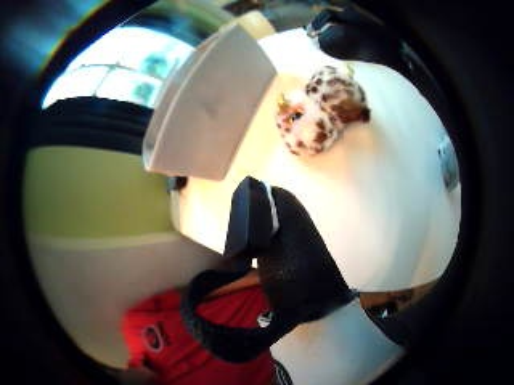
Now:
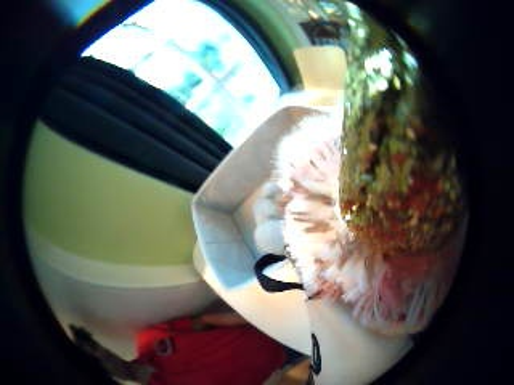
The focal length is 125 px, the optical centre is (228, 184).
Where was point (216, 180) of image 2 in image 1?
[155, 121]
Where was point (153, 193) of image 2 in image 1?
[118, 164]
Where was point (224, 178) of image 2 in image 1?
[162, 118]
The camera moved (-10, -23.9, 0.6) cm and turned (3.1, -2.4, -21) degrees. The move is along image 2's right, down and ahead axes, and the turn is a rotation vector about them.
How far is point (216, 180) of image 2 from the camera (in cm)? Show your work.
Match in image 1: (155, 121)
Lens distortion: too large to triangulate
Depth ≈ 35.0 cm
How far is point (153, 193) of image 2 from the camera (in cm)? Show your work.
Match in image 1: (118, 164)
Lens distortion: too large to triangulate
Depth ≈ 40.9 cm
